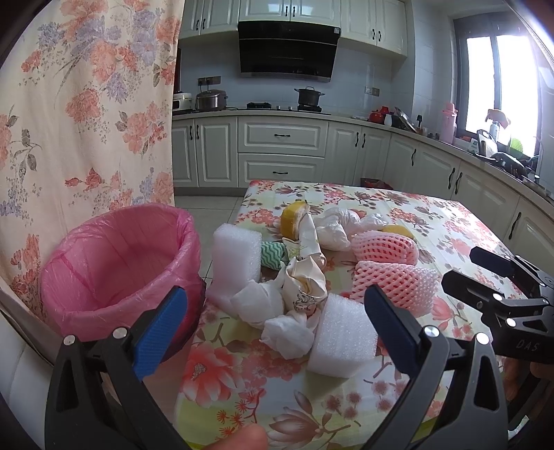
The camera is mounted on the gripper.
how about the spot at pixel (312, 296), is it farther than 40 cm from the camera No
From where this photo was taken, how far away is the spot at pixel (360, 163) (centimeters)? Close to 170.5 cm.
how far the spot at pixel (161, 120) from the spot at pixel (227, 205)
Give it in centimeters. The distance is about 127.7 cm.
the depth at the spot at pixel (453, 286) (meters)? 0.109 m.
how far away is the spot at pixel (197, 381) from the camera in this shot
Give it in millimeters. Depth: 163 mm.
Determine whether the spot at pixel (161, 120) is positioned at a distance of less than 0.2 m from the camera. No
